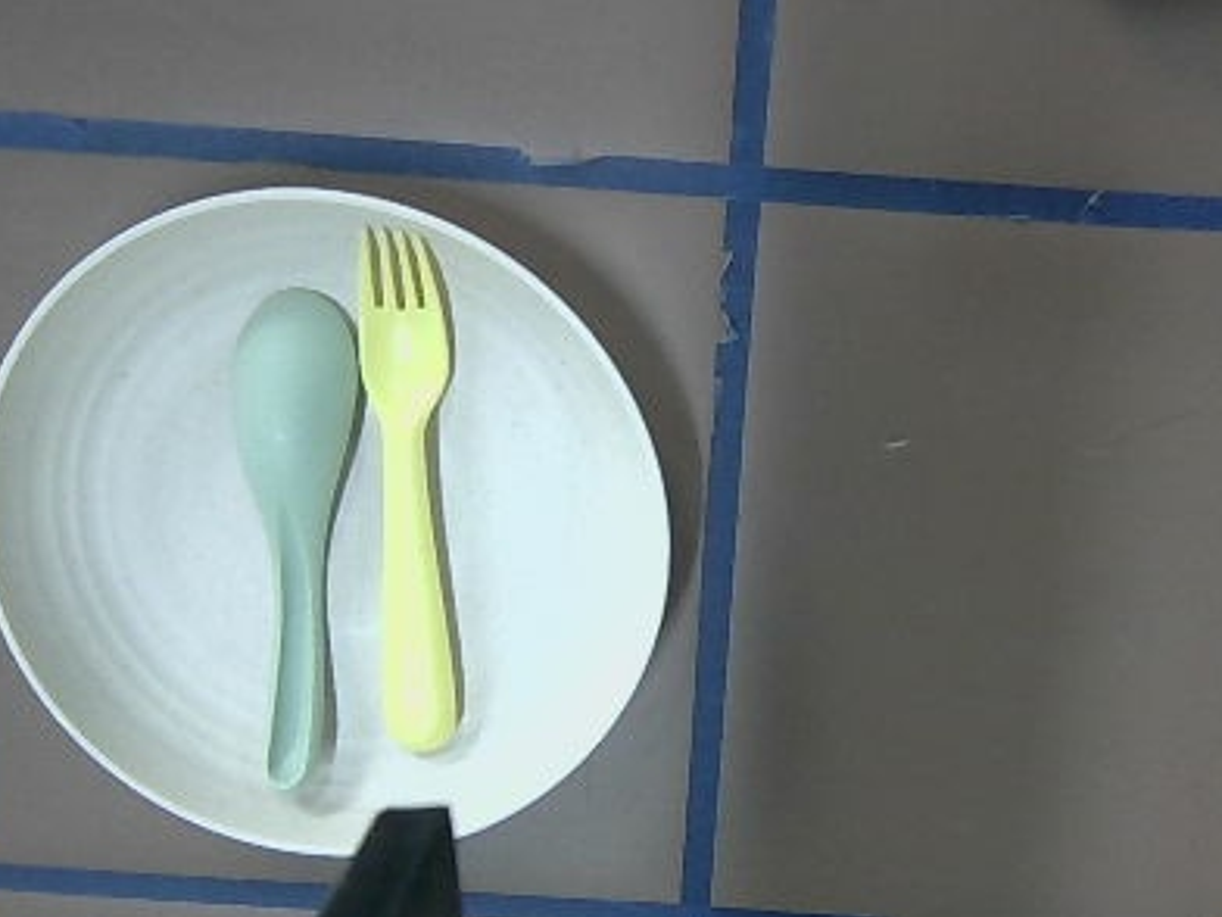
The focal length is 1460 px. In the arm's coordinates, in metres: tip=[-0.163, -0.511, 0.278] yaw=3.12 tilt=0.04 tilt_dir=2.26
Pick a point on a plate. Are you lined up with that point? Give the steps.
Plate: pixel (113, 513)
Where the gripper would land: (820, 394)
Error right in the picture ≈ -0.209 m
Error up in the picture ≈ -0.032 m
Picture right, in the arm's axes = (cos(yaw), sin(yaw)) = (cos(3.12), sin(3.12)) = (-1.000, 0.022)
Picture up, in the arm's axes = (-sin(yaw), cos(yaw)) = (-0.022, -1.000)
Move = error right × picture right + error up × picture up = -0.209 × (-1.000, 0.022) + (-0.032) × (-0.022, -1.000) = (0.210, 0.027) m
New position = tip + move = (-0.163, -0.511) + (0.210, 0.027) = (0.047, -0.484) m
Distance to move = √(0.210² + 0.027²) = 0.212 m
Lined up (within 0.02 m)? 0.212 ≥ 0.02, so no
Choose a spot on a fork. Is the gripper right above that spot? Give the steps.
Fork: pixel (403, 310)
Where the gripper would land: (820, 394)
Error right in the picture ≈ -0.119 m
Error up in the picture ≈ 0.027 m
Picture right, in the arm's axes = (cos(yaw), sin(yaw)) = (cos(3.12), sin(3.12)) = (-1.000, 0.022)
Picture up, in the arm's axes = (-sin(yaw), cos(yaw)) = (-0.022, -1.000)
Move = error right × picture right + error up × picture up = -0.119 × (-1.000, 0.022) + 0.027 × (-0.022, -1.000) = (0.118, -0.030) m
New position = tip + move = (-0.163, -0.511) + (0.118, -0.030) = (-0.045, -0.541) m
Distance to move = √(0.118² + (-0.030)²) = 0.122 m
Lined up (within 0.02 m)? 0.122 ≥ 0.02, so no
